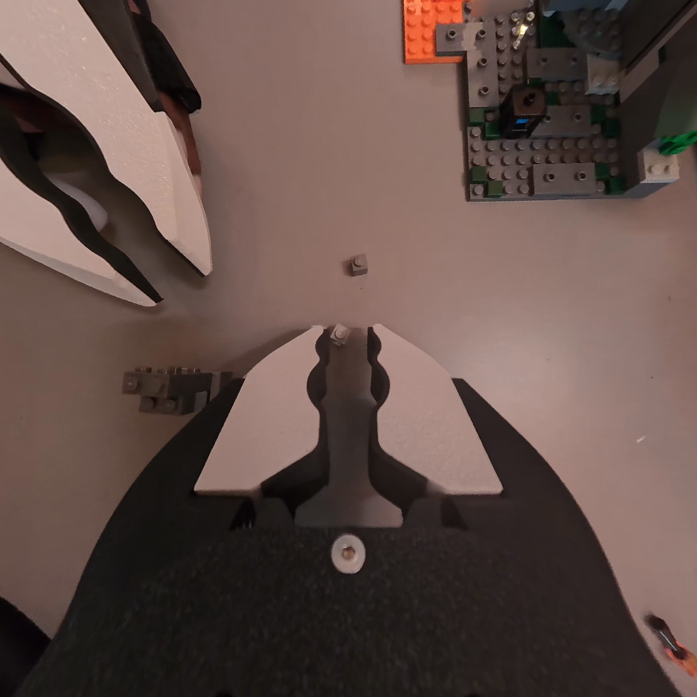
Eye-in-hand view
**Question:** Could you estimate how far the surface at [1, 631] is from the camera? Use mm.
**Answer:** 140mm

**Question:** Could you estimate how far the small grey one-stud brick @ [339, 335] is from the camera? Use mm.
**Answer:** 152mm

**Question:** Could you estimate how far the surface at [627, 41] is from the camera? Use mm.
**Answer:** 152mm

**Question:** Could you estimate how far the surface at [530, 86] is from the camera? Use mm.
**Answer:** 143mm

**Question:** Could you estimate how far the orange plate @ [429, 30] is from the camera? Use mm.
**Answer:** 160mm

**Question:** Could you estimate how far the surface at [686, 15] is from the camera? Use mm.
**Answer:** 125mm

